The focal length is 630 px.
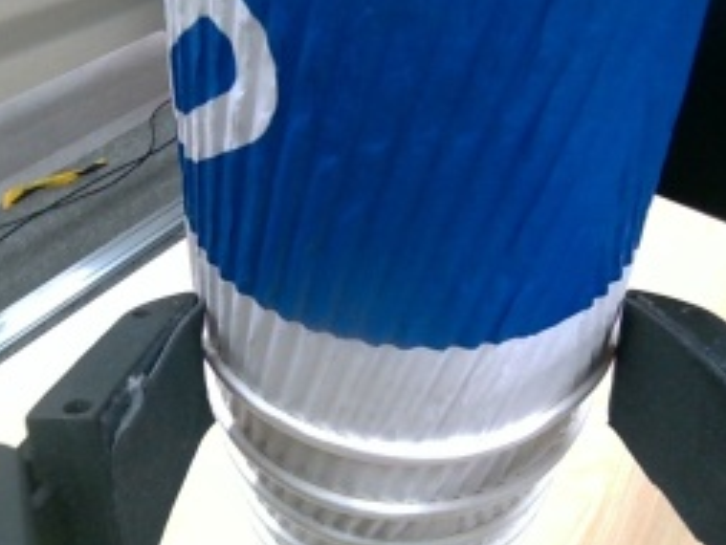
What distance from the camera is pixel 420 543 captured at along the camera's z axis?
9.0cm

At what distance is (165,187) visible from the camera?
1.66m

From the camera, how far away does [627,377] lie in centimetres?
9.6

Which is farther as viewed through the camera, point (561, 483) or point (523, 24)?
point (561, 483)

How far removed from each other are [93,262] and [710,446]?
152.1 cm

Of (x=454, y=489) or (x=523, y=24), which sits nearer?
(x=523, y=24)

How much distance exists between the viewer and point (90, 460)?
6.5 cm

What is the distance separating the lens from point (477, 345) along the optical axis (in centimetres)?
7.1

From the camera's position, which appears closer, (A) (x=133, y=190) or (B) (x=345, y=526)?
(B) (x=345, y=526)

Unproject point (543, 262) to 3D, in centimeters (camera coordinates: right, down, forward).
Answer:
(1.9, -0.1, 6.5)

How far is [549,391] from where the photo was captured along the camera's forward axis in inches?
3.27

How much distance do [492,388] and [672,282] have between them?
0.48 metres

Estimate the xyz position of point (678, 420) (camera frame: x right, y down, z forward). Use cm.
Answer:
(4.3, 2.0, 8.4)

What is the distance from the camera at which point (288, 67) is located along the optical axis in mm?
55

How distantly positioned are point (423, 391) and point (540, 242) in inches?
0.93

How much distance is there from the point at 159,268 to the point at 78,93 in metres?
1.53

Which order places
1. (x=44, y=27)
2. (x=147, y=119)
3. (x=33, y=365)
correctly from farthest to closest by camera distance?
(x=147, y=119), (x=44, y=27), (x=33, y=365)

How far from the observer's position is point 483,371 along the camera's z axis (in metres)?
0.07

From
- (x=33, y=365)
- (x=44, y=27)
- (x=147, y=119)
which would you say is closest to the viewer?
(x=33, y=365)

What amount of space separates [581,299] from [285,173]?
1.46 inches

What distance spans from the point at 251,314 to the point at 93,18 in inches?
72.70

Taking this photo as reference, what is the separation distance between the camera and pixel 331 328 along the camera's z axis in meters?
0.07

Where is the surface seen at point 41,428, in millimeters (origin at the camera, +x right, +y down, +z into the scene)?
(-34, 16, 64)
